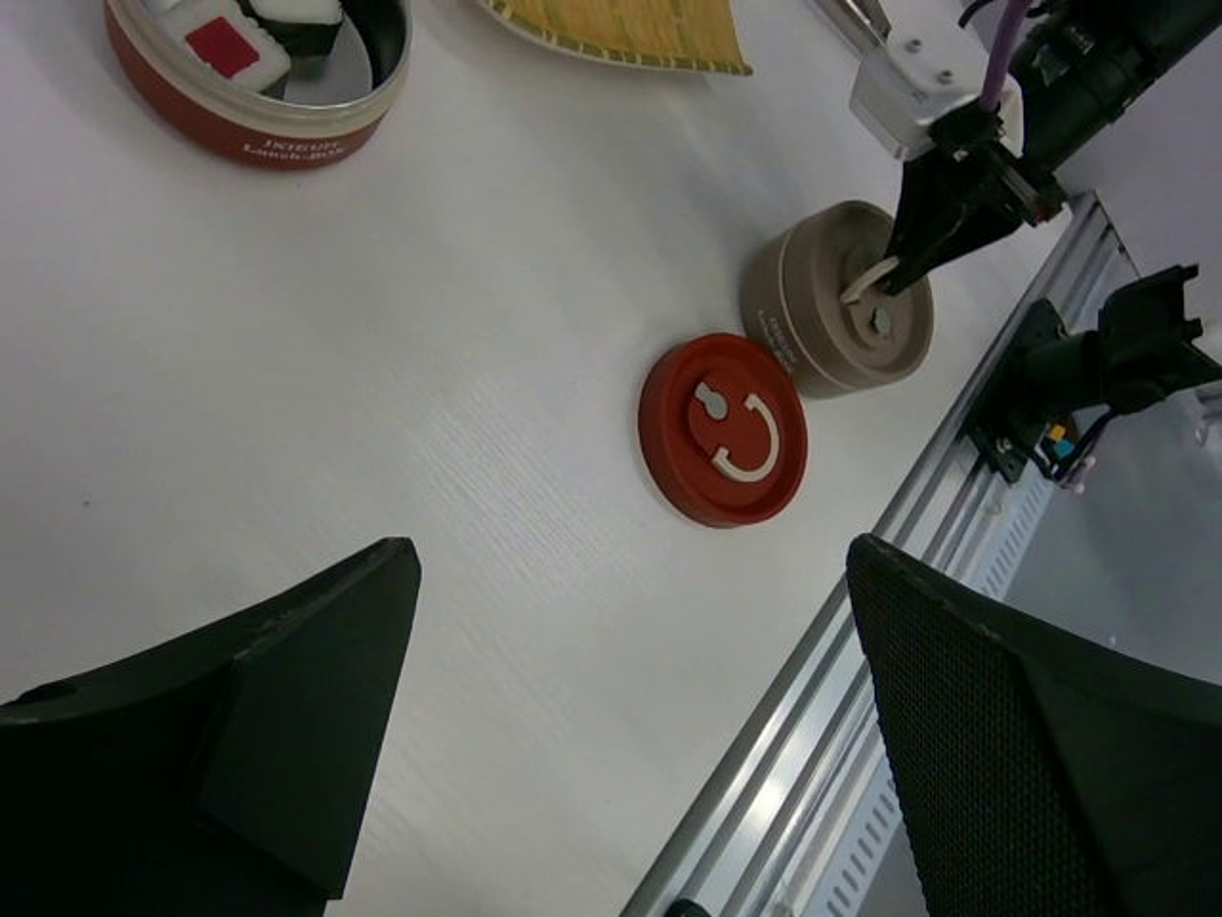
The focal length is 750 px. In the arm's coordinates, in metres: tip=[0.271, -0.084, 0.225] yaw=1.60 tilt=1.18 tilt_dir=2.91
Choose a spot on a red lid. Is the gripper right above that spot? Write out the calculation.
Red lid: pixel (722, 421)
Spot straight below the gripper: (377, 602)
Gap right in the image ≈ 0.186 m
Gap up in the image ≈ 0.107 m
Image right, in the arm's axes = (cos(yaw), sin(yaw)) = (cos(1.60), sin(1.60)) = (-0.029, 1.000)
Image up, in the arm's axes = (-sin(yaw), cos(yaw)) = (-1.000, -0.029)
Move = gap right · image right + gap up · image up = 0.186 · (-0.029, 1.000) + 0.107 · (-1.000, -0.029) = (-0.112, 0.183) m
New position = tip + move = (0.271, -0.084) + (-0.112, 0.183) = (0.159, 0.099) m
Length of the move = √((-0.112)² + 0.183²) = 0.215 m
Lined up (within 0.02 m)? 0.215 ≥ 0.02, so no
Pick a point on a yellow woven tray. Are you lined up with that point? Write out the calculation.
Yellow woven tray: pixel (638, 33)
Spot straight below the gripper: (377, 602)
Gap right in the image ≈ 0.124 m
Gap up in the image ≈ 0.340 m
Image right, in the arm's axes = (cos(yaw), sin(yaw)) = (cos(1.60), sin(1.60)) = (-0.029, 1.000)
Image up, in the arm's axes = (-sin(yaw), cos(yaw)) = (-1.000, -0.029)
Move = gap right · image right + gap up · image up = 0.124 · (-0.029, 1.000) + 0.340 · (-1.000, -0.029) = (-0.344, 0.114) m
New position = tip + move = (0.271, -0.084) + (-0.344, 0.114) = (-0.073, 0.030) m
Length of the move = √((-0.344)² + 0.114²) = 0.362 m
Lined up (within 0.02 m)? 0.362 ≥ 0.02, so no
